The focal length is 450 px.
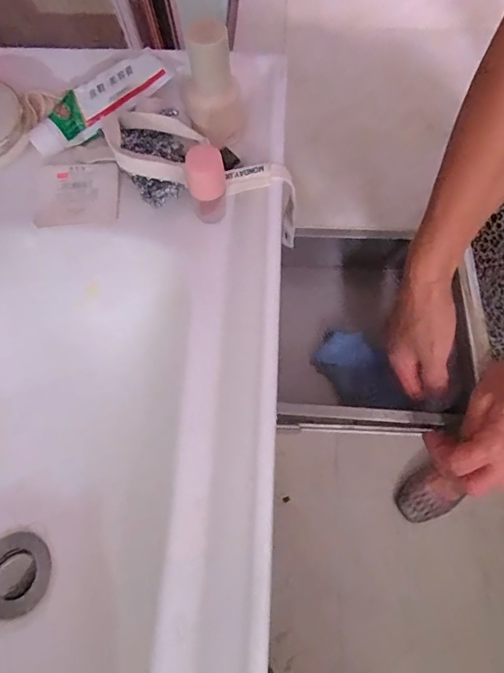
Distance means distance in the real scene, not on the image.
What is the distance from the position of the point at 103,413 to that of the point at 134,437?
35 millimetres

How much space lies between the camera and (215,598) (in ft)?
0.842

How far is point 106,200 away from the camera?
32.7 cm

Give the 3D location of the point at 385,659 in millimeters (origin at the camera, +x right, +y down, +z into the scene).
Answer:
(257, 594, 958)

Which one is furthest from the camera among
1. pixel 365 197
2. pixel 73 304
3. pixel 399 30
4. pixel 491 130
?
pixel 399 30

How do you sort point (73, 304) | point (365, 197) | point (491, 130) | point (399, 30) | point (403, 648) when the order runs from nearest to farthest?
point (491, 130) < point (73, 304) < point (403, 648) < point (365, 197) < point (399, 30)

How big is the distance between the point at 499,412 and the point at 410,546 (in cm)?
72.1

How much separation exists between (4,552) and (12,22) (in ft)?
1.576

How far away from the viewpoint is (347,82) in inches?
48.84

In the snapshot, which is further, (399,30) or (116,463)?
(399,30)

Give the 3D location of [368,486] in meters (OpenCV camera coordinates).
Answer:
(0.245, 0.296, 0.987)

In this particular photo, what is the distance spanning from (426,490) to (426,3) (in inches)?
58.52

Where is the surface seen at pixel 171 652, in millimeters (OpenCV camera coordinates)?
(-41, 159, 265)

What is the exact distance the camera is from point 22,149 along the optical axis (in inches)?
12.79

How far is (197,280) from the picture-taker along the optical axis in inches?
12.43

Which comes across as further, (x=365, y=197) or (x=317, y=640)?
(x=365, y=197)

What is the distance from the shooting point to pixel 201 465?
10.76 inches

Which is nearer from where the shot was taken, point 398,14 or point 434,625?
point 434,625

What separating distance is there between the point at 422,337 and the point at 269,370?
0.614 feet

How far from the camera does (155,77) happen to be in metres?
0.334

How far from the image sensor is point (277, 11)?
128.7 centimetres

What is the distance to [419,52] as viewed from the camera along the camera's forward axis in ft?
4.151

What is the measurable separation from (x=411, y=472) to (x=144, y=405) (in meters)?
0.763
